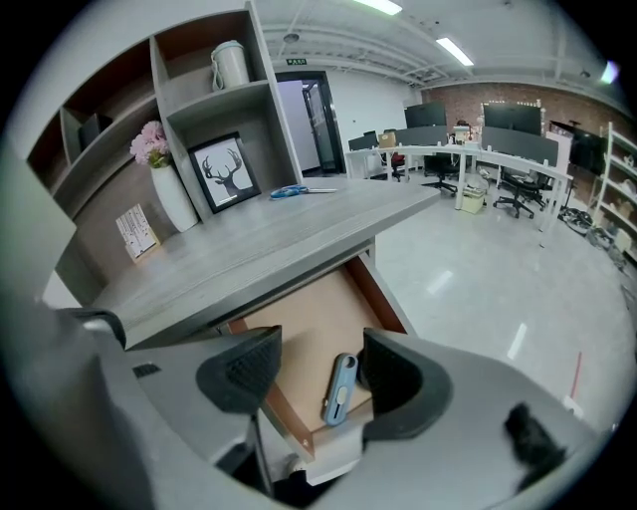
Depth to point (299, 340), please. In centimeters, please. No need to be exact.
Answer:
19
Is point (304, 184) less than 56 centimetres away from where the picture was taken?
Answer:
yep
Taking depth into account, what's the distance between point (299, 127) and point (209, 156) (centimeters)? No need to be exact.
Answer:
367
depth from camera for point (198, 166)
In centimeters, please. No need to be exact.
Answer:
31
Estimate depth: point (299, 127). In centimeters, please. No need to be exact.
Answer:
283
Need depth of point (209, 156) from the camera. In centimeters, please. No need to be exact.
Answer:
31
